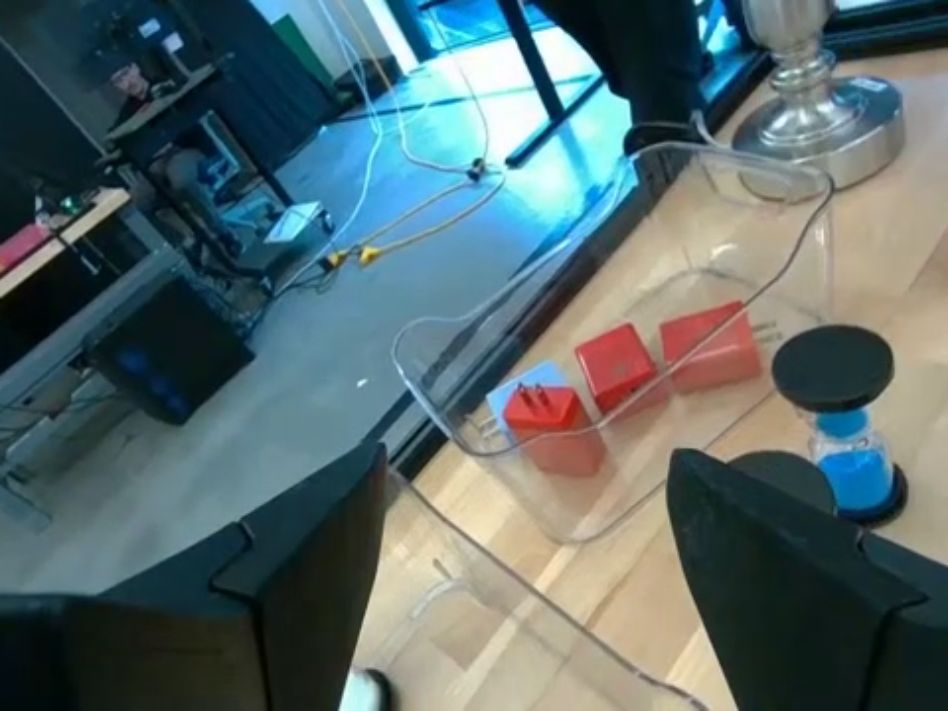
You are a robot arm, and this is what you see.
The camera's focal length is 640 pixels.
Prompt: If the black-capped sand timer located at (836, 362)'s image x-coordinate (increasing rightward) were mistakenly reported using the red block located at (546, 411)'s, would the value be too small or too large?
Response: Too small

Prompt: After a horizontal flip of the image, would the black-capped sand timer sit on the left side of the red block located at (546, 411)?
Response: Yes

Prompt: Using a camera frame where z increases straight out from the lens, is the z value of the red block located at (546, 411) larger than that of the black-capped sand timer?
Response: Yes

Prompt: Would the red block located at (546, 411) need a longer hook than the black-capped sand timer to pull it in to the camera?
Response: Yes

